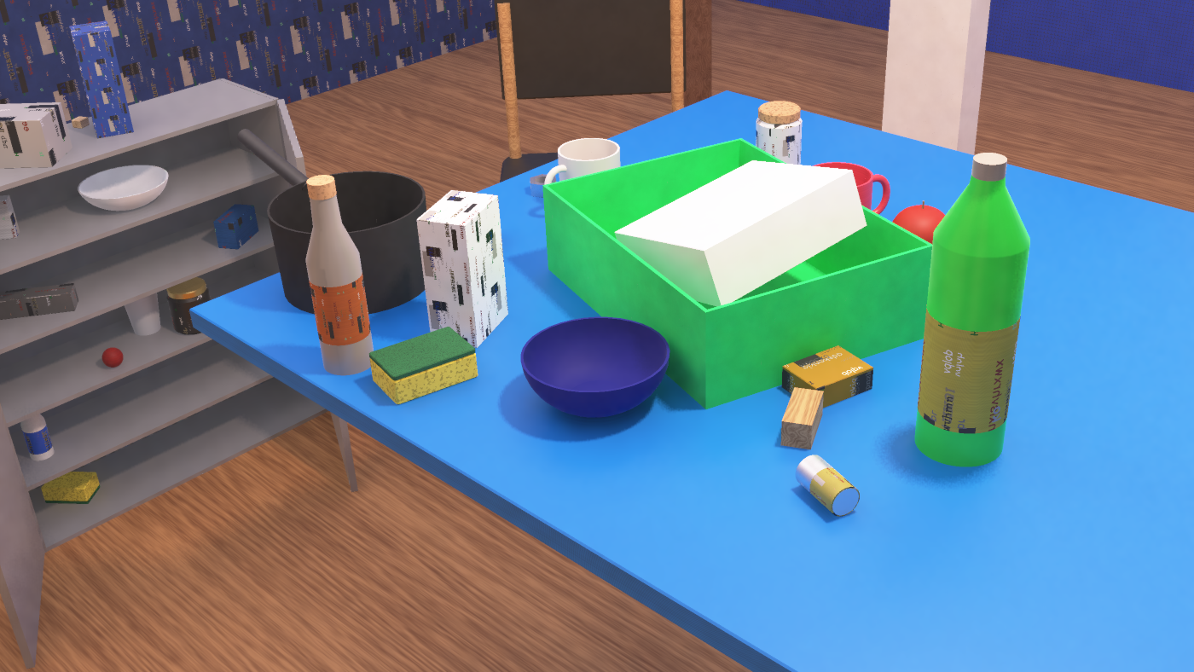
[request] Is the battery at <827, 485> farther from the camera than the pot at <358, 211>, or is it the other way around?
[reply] The pot is the more distant one.
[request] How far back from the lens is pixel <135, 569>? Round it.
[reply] That's 2.5 m.
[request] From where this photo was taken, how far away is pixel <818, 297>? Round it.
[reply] About 1.4 m.
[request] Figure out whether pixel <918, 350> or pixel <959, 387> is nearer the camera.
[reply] pixel <959, 387>
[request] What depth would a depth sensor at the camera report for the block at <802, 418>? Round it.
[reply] That's 1.3 m.
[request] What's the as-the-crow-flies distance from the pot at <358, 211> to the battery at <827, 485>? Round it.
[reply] Approximately 0.8 m.
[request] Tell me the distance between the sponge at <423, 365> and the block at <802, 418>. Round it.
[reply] It's about 0.4 m.
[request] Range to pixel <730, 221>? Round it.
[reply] I'd say 1.5 m.
